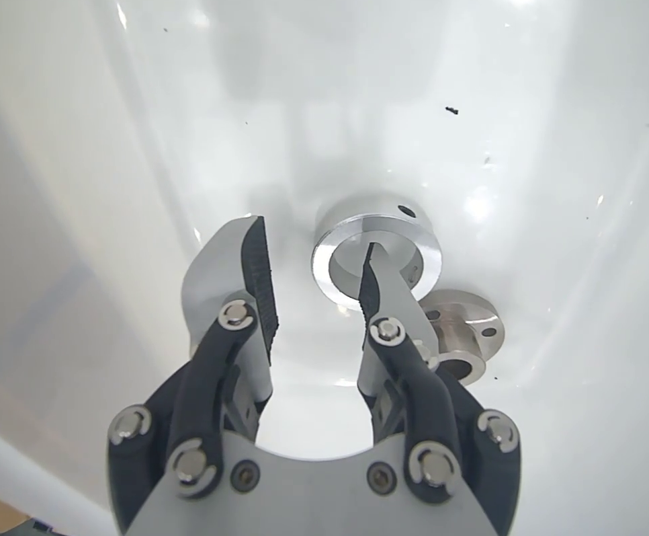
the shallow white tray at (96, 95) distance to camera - 106mm
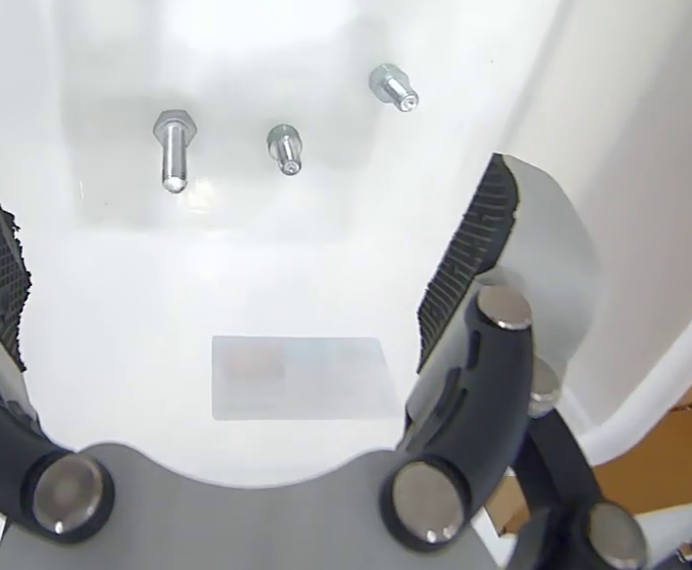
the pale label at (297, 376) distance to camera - 171mm
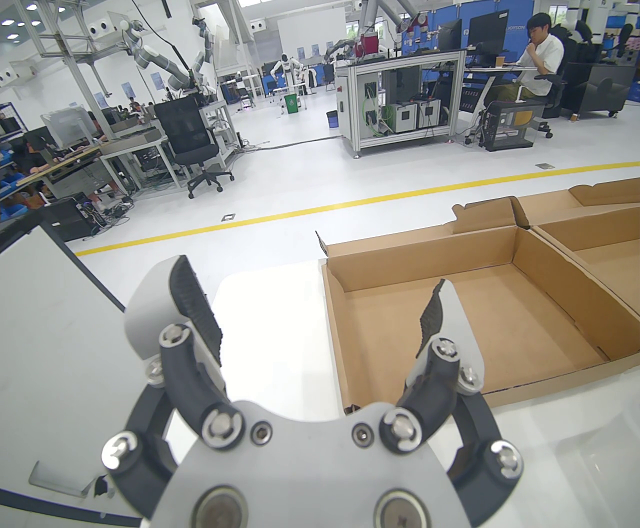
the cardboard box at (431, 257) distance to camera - 386mm
